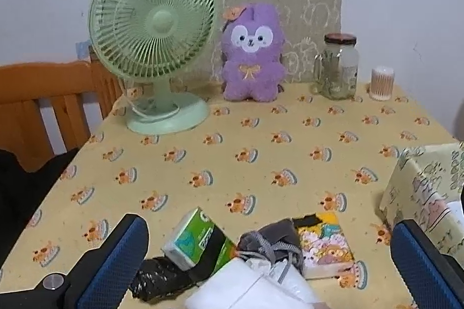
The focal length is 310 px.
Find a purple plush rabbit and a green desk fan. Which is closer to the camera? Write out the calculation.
Purple plush rabbit: at (254, 71), depth ≈ 64.5 cm
Green desk fan: at (151, 16), depth ≈ 40.9 cm
Compare the depths: 40.9 < 64.5
Closer: green desk fan
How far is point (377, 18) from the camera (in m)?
0.721
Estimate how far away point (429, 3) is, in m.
0.704
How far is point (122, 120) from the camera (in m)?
0.601
